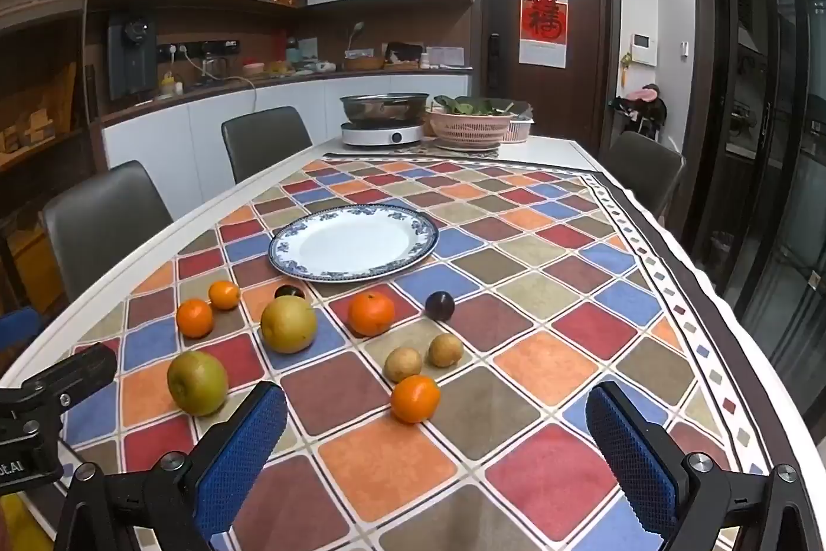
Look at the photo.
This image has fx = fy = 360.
- required jaw opening for the small orange near (417,395) (cm): 3.0
- the small orange near (417,395) vs the blue-rimmed plate nearer camera: small orange
